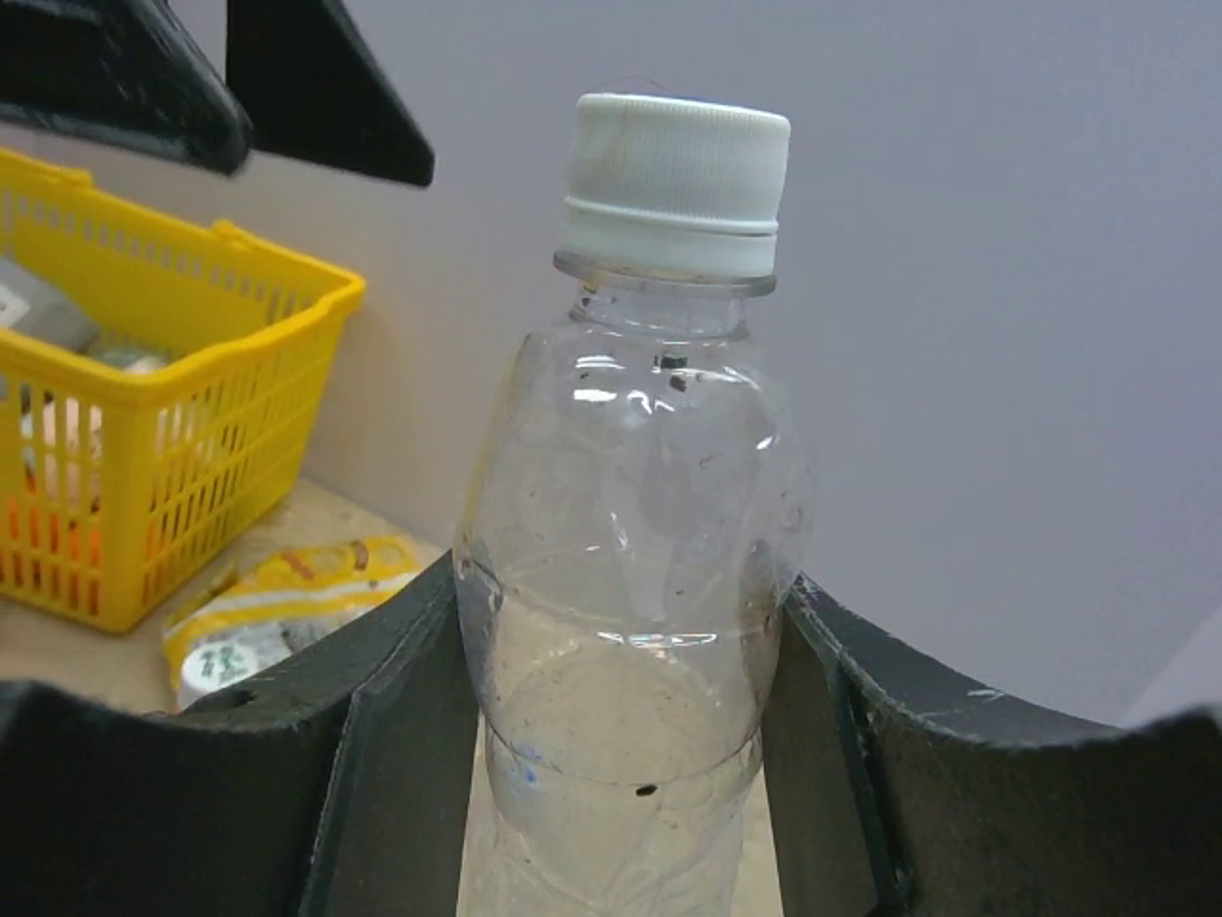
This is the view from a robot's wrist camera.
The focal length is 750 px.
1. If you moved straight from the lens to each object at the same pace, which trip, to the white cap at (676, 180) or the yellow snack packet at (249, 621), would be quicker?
the white cap
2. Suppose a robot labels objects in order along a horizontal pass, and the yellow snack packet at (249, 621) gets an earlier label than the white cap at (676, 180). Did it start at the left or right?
left
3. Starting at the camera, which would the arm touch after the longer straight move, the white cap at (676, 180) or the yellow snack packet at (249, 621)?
the yellow snack packet
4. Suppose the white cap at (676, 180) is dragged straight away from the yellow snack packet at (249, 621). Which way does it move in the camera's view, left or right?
right
